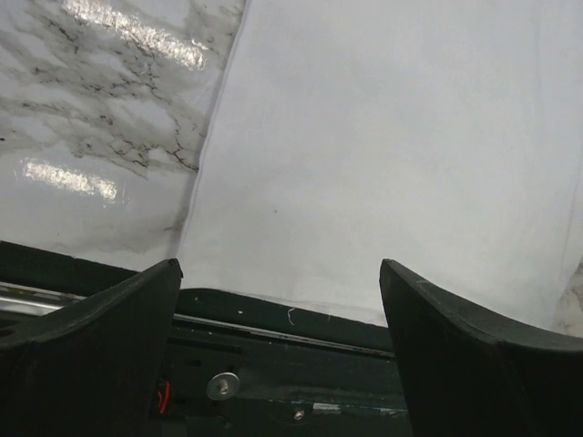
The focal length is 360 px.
Point [479, 315] sits 9 cm from the camera.
The distance from the camera to point [506, 381] is 6 cm.
From the look of it, point [258, 351] is 33 cm from the camera.
The distance from the camera to point [562, 200] is 41 cm.
Along the camera's viewing axis, point [437, 88] is 31 cm out.
